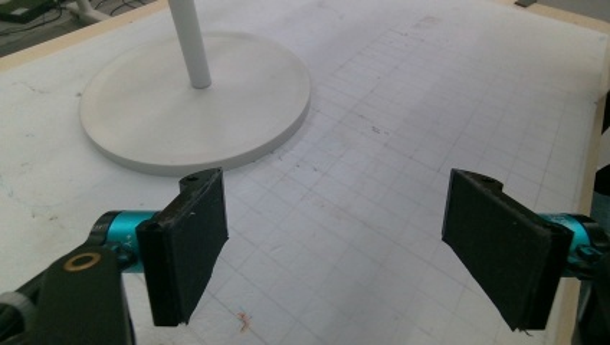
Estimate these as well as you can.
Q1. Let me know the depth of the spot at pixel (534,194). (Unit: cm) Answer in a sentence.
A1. I'd say 24.0 cm.

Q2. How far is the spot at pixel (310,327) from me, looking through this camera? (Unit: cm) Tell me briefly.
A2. About 17.3 cm from the camera.

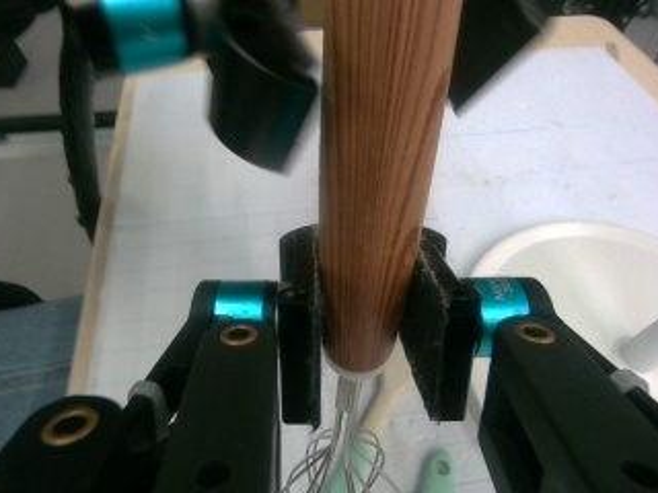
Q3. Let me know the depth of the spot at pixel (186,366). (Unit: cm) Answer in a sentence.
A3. I'd say 6.8 cm.

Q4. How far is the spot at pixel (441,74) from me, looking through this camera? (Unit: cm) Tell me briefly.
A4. About 6.6 cm from the camera.

